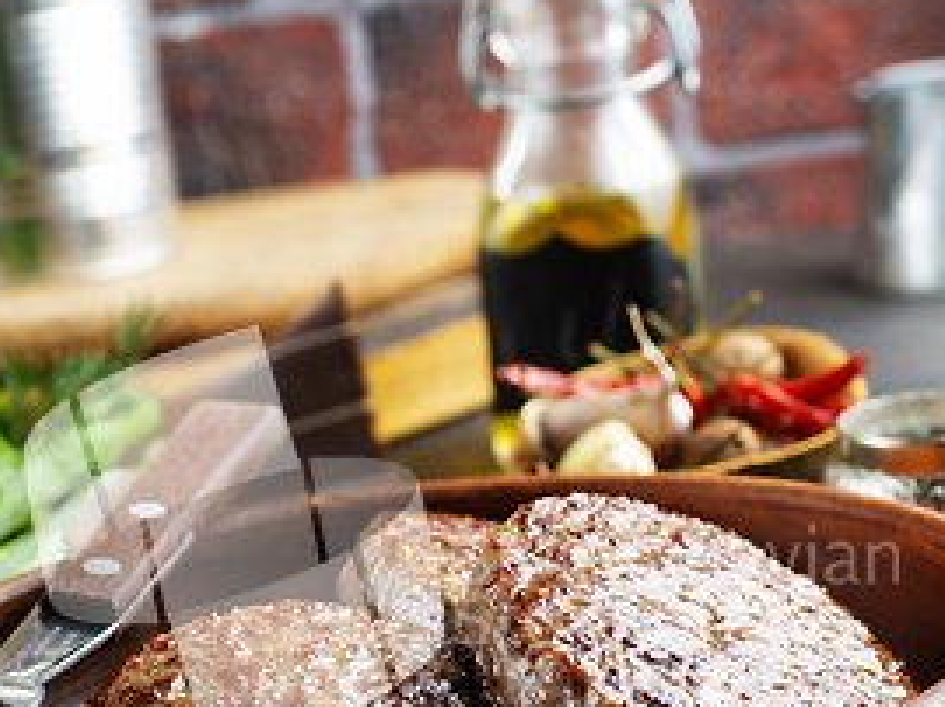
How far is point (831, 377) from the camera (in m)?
0.57
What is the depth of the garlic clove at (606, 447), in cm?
53.2
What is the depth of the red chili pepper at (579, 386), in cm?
59.5
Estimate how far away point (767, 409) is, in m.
0.57
